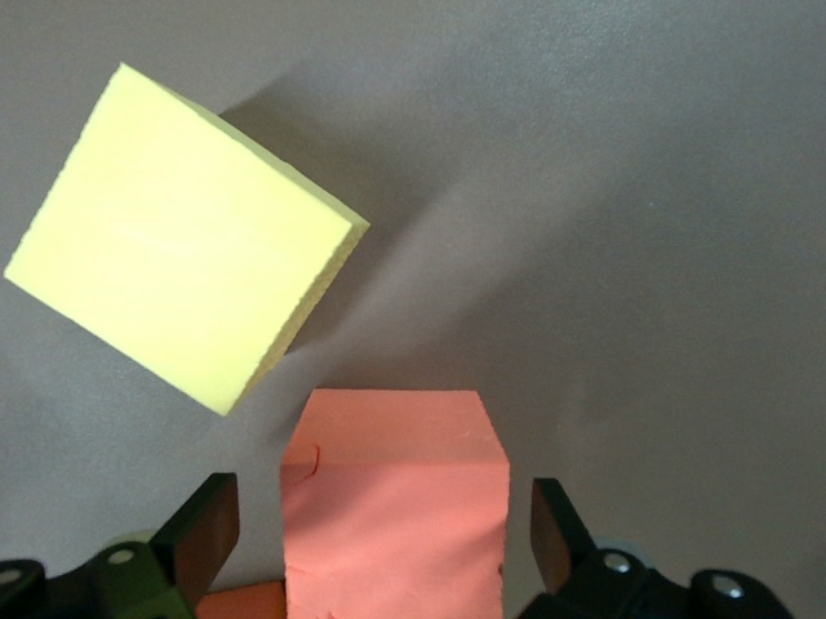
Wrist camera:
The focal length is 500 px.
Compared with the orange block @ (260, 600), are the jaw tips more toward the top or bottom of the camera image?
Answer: top
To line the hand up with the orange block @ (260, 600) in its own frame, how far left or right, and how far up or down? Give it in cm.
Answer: 5.3 to the left, 5.5 down
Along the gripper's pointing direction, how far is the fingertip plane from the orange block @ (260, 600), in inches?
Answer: 1.2
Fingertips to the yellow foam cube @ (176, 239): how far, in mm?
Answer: 104
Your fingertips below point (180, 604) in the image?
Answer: no
